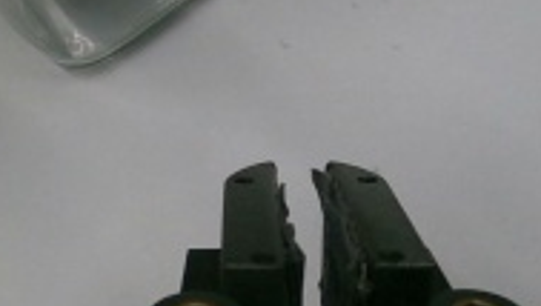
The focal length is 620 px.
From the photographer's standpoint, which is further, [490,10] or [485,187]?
[490,10]

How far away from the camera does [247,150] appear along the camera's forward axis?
0.179 metres

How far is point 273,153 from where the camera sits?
0.178 m

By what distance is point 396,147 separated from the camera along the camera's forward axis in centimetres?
17.4

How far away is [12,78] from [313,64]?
9.9 cm

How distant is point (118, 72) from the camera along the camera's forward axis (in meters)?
0.200

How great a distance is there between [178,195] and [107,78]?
0.170 feet

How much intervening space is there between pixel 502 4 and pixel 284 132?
0.267ft

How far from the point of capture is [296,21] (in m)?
0.203

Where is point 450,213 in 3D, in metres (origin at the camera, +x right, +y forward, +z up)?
(0.047, 0.162, -0.016)

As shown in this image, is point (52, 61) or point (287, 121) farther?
point (52, 61)

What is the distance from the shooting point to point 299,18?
0.204 meters

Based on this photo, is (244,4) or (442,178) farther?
(244,4)

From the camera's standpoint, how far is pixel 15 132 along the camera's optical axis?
192 millimetres

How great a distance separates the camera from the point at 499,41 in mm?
190

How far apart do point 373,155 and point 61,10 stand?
106 mm

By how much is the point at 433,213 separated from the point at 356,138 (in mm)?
30

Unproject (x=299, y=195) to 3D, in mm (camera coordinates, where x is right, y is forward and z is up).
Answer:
(8, 170, -12)

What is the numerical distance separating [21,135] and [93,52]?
3.5 centimetres

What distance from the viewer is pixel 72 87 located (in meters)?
0.199

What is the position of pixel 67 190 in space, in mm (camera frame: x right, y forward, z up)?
(-59, 178, -11)
